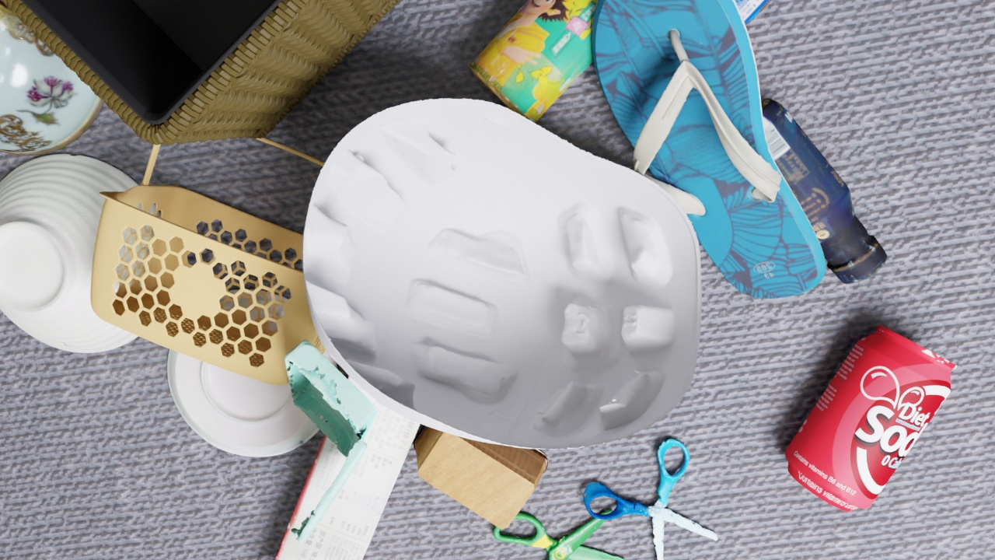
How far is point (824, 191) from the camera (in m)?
0.534
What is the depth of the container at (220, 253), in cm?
55.6
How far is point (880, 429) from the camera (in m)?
0.545
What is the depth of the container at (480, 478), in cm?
61.4
